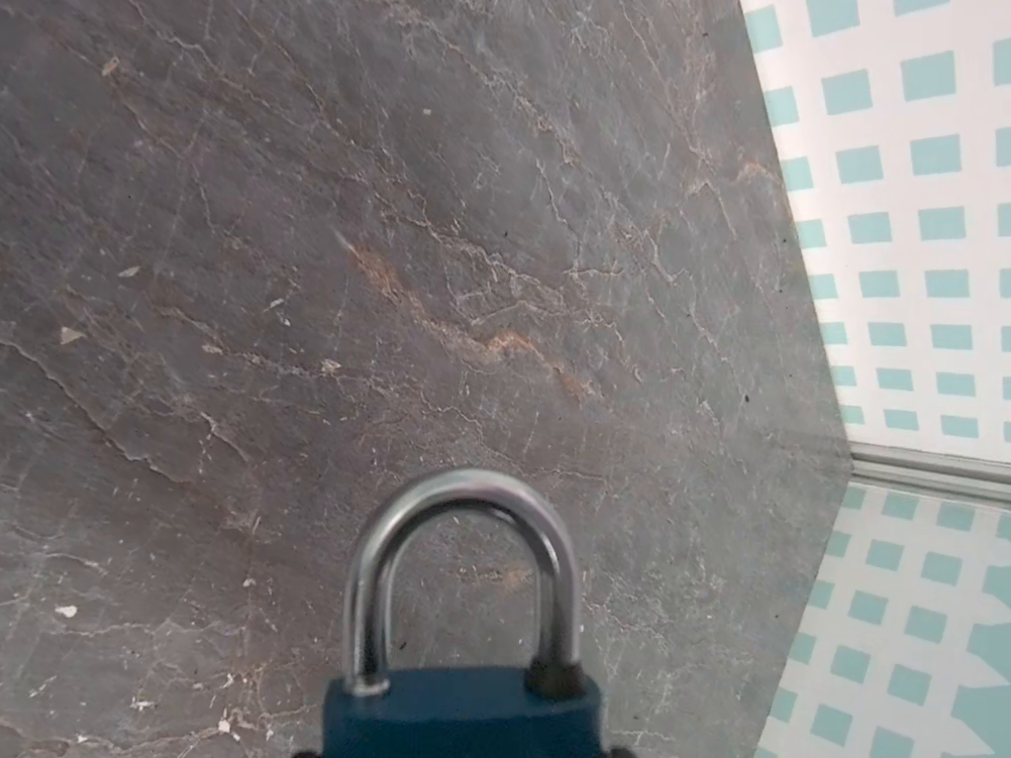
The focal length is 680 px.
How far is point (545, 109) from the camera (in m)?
0.32
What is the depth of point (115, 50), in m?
0.19
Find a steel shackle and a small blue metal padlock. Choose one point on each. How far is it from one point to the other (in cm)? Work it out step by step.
Steel shackle: pixel (481, 491), depth ≈ 9.0 cm
Small blue metal padlock: pixel (461, 755), depth ≈ 8.3 cm
Offset in the image plane ≈ 3.0 cm
Depth offset = 9.0 - 8.3 = 0.7 cm
Straight-line distance = √(offset in the image plane² + depth offset²) = √(3.0² + 0.7²) = 3.1 cm
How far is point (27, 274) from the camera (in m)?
0.18
